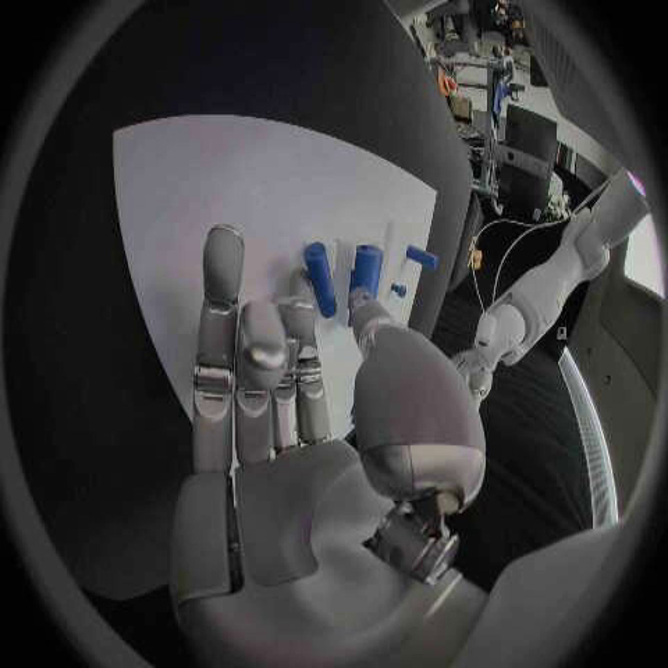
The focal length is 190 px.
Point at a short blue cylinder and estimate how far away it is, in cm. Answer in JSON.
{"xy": [322, 276], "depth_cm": 13.4}
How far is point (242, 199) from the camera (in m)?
0.092
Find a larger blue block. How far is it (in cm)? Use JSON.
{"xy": [366, 266], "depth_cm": 15.0}
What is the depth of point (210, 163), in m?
0.071
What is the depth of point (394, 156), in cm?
16.4
